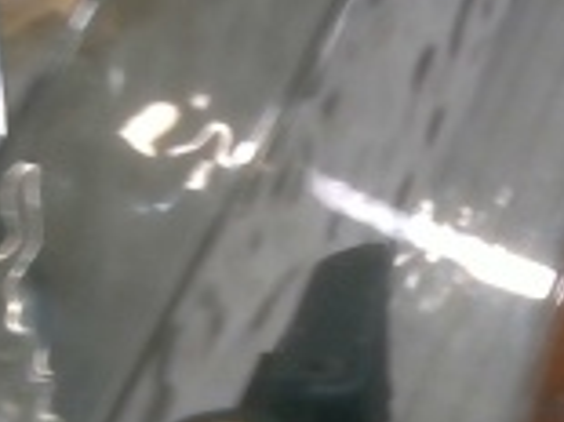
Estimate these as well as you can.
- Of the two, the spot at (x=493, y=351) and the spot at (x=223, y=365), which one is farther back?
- The spot at (x=493, y=351), it's more distant.
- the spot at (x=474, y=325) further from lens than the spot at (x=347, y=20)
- yes
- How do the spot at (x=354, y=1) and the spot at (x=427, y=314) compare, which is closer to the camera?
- The spot at (x=354, y=1) is in front.
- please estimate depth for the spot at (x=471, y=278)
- Its depth is about 0.180 metres.
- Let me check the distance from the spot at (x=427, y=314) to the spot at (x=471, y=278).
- Approximately 0.013 metres.
